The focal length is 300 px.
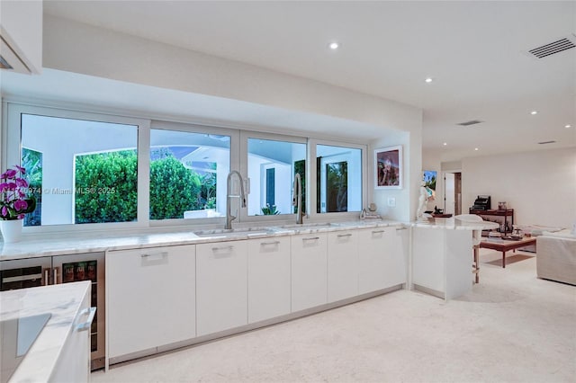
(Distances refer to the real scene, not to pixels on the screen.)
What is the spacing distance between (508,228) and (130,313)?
359 inches

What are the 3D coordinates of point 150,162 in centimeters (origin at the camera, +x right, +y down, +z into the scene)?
(-129, -28, 278)

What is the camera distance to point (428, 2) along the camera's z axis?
1.78m

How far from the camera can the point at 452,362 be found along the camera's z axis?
2131mm

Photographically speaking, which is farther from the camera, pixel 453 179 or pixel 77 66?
pixel 453 179

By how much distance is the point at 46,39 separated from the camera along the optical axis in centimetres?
183

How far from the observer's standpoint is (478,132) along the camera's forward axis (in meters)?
5.59

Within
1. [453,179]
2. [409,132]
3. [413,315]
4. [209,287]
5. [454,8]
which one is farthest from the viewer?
[453,179]

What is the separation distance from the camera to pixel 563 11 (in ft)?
6.15

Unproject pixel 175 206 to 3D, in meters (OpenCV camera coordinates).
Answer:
(-1.10, 0.15, 2.90)

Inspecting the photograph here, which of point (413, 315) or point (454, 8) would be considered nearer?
point (454, 8)

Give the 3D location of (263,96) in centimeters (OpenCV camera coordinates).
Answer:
(-22, -84, 263)

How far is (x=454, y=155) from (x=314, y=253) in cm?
772

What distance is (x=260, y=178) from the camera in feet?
11.2

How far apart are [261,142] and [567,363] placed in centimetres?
322

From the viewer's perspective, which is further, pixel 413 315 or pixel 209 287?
pixel 413 315

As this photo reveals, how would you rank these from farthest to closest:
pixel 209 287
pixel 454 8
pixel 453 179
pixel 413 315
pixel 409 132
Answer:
1. pixel 453 179
2. pixel 409 132
3. pixel 413 315
4. pixel 209 287
5. pixel 454 8

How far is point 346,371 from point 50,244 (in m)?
2.25

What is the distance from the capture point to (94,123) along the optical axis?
100 inches

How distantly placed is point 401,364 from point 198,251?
1718mm

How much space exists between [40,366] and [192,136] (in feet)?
8.47

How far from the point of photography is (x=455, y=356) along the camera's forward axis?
2211 mm

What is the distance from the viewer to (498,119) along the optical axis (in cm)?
458
